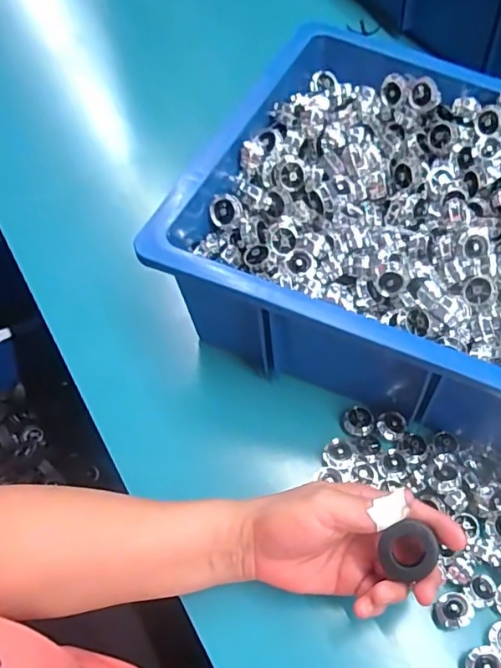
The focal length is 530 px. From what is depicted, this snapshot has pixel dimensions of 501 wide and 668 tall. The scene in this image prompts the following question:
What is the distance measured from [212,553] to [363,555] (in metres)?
0.100

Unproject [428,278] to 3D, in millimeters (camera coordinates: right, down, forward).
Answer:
(133, -35, 391)

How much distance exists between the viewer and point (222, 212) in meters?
0.455

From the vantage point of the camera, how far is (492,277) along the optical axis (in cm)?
38.7

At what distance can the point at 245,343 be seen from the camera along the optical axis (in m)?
0.489

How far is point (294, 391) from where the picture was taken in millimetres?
462

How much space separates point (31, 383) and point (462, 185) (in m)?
0.564

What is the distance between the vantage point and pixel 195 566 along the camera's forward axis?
331mm

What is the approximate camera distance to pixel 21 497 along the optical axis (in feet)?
1.183

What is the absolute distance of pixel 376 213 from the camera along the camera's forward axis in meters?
0.464

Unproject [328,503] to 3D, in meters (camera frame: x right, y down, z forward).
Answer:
(0.047, 0.105, 0.304)

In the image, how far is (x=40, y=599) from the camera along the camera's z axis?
0.325m

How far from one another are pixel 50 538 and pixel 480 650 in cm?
29.0

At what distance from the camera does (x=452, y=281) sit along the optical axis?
408 millimetres

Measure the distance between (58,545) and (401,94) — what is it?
0.473 metres

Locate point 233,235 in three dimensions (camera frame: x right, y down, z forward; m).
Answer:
(-0.007, -0.066, 0.448)
